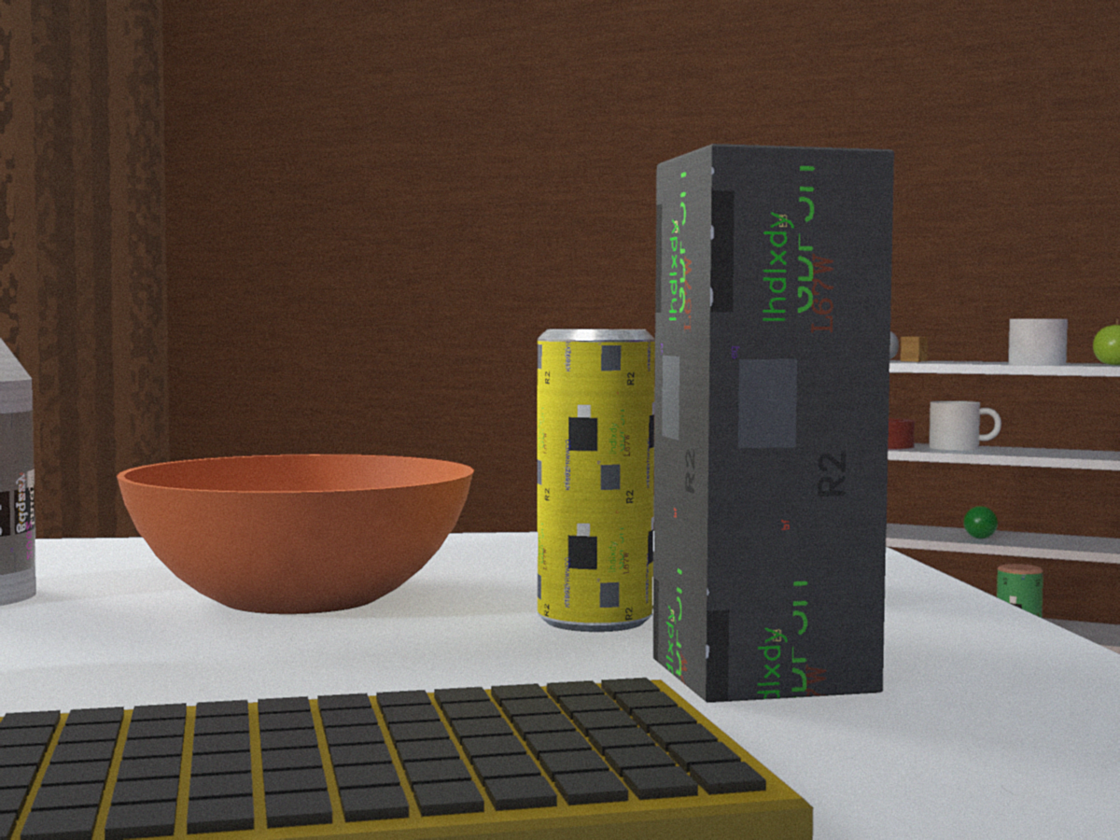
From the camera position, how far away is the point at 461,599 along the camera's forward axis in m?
0.704

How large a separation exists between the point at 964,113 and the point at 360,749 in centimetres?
379.5

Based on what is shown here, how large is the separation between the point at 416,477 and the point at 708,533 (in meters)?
0.284

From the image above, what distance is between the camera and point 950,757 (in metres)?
0.453

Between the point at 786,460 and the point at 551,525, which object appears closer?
the point at 786,460

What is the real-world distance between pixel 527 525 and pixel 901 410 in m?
1.251

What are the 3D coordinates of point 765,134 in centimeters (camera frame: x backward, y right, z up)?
(-413.7, 60.0, 83.1)

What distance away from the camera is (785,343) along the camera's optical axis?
0.512m

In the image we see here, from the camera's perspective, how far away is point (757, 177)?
1.656 feet

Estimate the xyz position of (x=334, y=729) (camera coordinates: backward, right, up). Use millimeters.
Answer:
(-422, -67, -92)

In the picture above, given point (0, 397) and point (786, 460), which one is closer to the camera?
point (786, 460)

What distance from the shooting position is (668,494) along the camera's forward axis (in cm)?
55.6

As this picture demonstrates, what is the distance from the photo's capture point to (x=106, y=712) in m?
0.439

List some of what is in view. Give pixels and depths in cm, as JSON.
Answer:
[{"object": "can", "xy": [595, 479], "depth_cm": 62.3}]

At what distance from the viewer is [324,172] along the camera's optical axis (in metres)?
4.810

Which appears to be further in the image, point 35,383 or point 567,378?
point 35,383

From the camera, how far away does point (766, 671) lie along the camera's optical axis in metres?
0.519

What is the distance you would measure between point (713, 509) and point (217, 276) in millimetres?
4728
